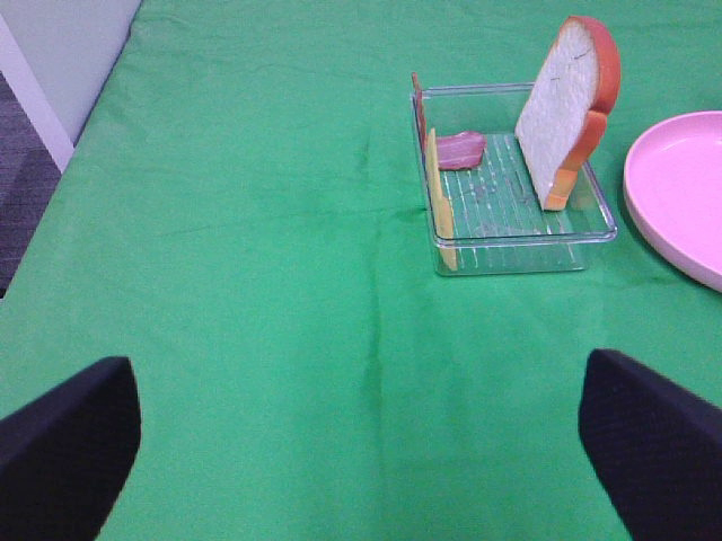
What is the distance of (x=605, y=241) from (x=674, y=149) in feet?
0.587

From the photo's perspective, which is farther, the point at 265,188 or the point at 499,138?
the point at 499,138

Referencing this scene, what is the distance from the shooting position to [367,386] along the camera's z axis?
382 millimetres

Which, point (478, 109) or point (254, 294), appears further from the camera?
point (478, 109)

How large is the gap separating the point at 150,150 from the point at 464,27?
1.296 ft

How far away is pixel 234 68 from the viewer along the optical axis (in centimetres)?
63.2

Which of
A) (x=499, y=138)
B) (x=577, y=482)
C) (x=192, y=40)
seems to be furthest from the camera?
(x=192, y=40)

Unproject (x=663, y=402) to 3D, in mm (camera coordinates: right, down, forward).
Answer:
(51, 26, 94)

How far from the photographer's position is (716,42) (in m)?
0.643

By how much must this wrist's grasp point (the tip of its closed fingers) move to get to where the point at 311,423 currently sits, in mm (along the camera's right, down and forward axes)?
(-31, 85, 246)

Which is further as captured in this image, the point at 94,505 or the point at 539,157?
the point at 539,157

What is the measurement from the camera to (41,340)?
0.412 metres

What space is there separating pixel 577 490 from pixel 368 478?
0.410 feet

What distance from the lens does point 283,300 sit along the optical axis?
42.9 centimetres

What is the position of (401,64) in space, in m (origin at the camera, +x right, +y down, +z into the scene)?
(0.048, -0.204, 0.630)

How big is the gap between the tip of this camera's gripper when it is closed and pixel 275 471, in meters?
0.257

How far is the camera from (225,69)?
633 millimetres

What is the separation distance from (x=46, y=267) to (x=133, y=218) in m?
0.078

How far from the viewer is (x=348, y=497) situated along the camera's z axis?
0.337m

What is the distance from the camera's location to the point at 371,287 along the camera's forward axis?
1.424ft

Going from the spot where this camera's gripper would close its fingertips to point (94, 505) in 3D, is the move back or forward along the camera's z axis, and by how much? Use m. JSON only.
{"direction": "back", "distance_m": 0.019}

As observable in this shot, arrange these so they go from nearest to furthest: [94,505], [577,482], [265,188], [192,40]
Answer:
[94,505]
[577,482]
[265,188]
[192,40]

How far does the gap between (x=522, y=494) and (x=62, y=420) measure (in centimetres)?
30.9

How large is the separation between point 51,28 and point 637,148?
54.5 cm

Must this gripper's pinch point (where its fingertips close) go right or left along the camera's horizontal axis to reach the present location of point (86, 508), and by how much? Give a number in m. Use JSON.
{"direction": "left", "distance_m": 0.048}

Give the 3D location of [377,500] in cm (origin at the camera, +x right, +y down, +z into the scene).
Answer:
(1.1, 15.3, 33.5)

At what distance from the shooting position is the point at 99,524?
0.343 feet
